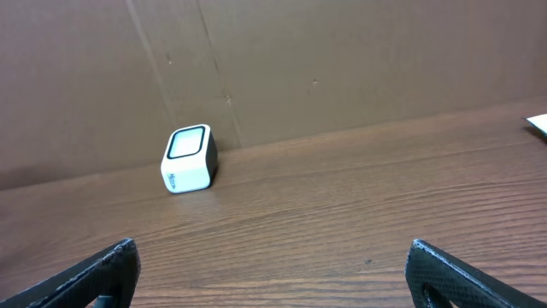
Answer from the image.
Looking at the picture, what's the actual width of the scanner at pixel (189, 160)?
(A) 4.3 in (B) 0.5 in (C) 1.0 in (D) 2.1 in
A
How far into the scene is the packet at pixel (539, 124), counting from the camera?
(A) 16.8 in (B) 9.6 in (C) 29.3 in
A
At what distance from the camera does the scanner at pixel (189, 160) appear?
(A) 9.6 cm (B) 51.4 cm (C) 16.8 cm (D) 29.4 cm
B
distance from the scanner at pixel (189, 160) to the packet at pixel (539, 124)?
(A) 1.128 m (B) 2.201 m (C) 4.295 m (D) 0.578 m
D
